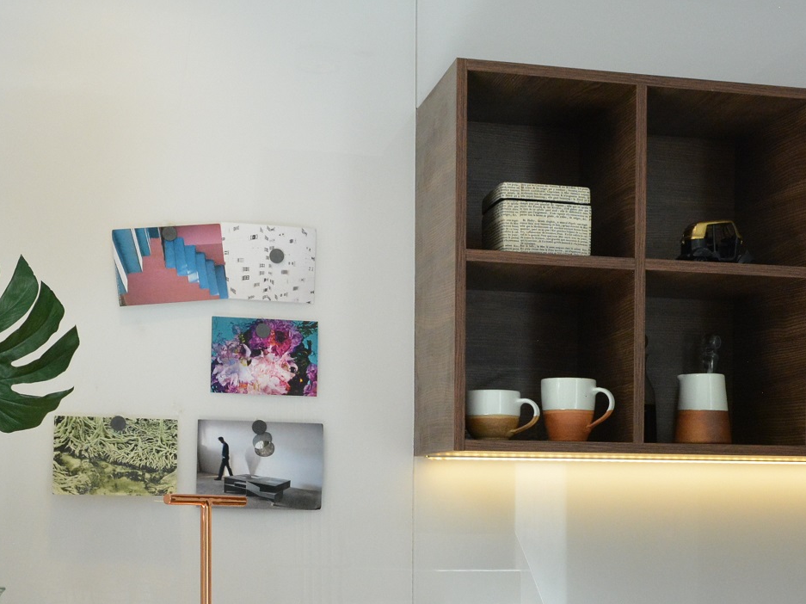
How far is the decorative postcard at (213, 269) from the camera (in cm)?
242.1
